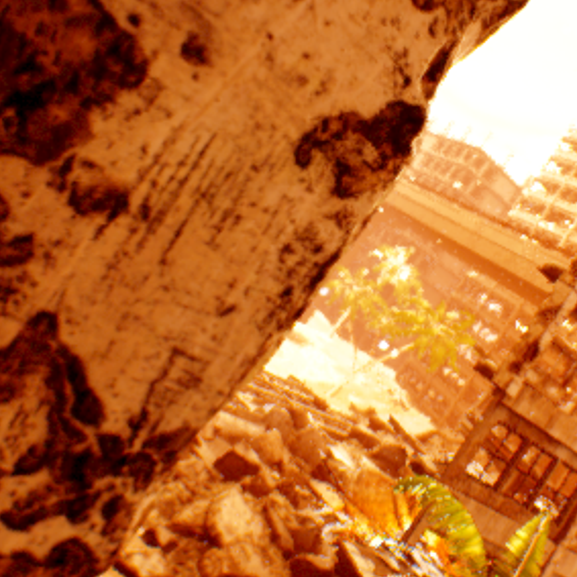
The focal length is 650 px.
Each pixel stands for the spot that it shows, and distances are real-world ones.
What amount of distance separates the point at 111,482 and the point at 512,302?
72132 millimetres

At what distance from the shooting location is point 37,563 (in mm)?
856

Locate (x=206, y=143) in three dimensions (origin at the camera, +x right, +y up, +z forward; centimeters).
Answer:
(-9, 16, 73)

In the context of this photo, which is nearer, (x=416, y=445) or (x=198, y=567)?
(x=198, y=567)

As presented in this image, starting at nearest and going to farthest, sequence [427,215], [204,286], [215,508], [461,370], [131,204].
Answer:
[131,204] → [204,286] → [215,508] → [427,215] → [461,370]

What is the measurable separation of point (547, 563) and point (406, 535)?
193 inches

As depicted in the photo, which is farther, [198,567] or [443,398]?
[443,398]

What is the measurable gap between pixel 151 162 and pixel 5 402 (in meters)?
0.29

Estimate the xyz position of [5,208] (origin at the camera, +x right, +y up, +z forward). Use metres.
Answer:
(-0.27, 0.09, 0.70)

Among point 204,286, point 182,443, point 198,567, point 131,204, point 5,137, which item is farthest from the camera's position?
point 198,567

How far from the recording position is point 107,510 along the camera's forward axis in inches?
33.8

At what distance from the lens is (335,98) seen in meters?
0.75

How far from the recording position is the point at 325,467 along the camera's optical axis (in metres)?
32.7

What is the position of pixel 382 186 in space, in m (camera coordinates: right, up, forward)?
(0.12, 0.13, 0.82)

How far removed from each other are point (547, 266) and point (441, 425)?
55.5 metres

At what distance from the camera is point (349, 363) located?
7509cm

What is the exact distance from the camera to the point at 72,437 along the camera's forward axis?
2.68ft

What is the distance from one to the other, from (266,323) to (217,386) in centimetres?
9

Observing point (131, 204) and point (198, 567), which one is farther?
point (198, 567)

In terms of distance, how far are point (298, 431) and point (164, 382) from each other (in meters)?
35.5

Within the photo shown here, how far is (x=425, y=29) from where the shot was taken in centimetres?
75

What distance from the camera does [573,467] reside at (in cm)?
1796

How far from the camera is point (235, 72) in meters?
0.71
